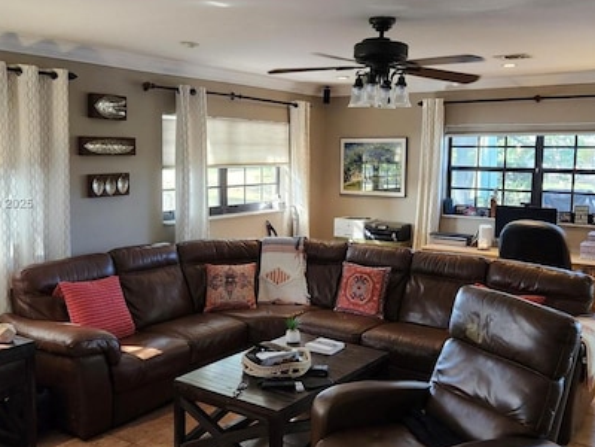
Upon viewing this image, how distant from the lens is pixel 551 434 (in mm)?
2508

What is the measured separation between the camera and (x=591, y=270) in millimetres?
5160

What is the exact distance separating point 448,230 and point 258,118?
2306 millimetres

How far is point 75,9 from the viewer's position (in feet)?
10.8

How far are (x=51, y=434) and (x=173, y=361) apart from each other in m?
0.80

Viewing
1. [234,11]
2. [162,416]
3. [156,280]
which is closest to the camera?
[234,11]

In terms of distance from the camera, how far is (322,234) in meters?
7.39

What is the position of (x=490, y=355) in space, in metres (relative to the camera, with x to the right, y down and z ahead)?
(0.86, 0.59, 2.76)

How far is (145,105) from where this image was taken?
5107 mm

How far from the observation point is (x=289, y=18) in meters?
3.43

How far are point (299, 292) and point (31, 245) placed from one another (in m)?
2.02

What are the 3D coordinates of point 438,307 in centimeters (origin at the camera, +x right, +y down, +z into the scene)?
(103, 61, 451)

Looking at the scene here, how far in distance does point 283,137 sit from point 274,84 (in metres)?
0.58

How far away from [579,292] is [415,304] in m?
1.15

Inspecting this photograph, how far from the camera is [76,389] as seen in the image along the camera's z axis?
11.7 ft

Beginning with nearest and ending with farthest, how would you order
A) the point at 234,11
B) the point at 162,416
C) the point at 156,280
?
the point at 234,11, the point at 162,416, the point at 156,280

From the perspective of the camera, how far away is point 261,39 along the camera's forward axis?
4103 millimetres

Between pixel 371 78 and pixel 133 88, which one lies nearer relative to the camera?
pixel 371 78

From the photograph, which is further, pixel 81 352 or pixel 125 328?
pixel 125 328

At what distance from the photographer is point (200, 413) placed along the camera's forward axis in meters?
3.27

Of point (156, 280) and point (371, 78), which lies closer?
point (371, 78)

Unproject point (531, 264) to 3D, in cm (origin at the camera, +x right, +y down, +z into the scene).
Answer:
(167, 29, 435)

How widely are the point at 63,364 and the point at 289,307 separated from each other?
72.2 inches
